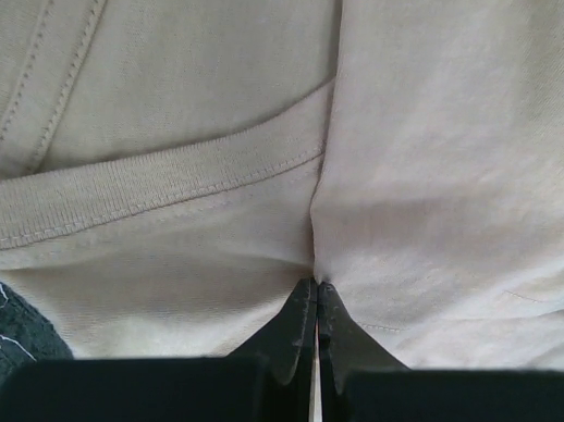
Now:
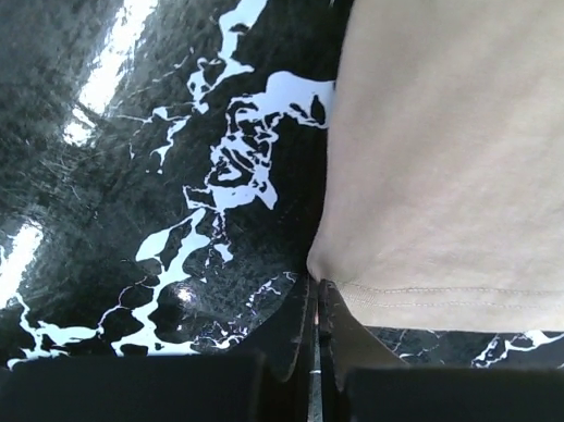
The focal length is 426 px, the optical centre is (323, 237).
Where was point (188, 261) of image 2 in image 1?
out of view
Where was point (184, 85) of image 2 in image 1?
out of view
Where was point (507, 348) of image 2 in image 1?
out of view
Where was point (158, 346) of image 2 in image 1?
out of view
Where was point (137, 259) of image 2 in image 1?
out of view
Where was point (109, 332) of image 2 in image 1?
out of view
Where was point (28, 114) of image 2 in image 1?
out of view
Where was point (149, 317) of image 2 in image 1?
out of view
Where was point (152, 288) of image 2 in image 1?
out of view
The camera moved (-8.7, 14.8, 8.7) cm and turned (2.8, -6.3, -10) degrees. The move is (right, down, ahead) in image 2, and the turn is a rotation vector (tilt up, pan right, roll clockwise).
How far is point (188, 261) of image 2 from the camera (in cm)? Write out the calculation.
Same point in image 1: out of view, so can't triangulate
Depth by eye ≈ 14.3 cm
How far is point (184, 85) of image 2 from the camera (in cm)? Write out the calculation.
Same point in image 1: out of view, so can't triangulate
Depth by eye ≈ 11.3 cm
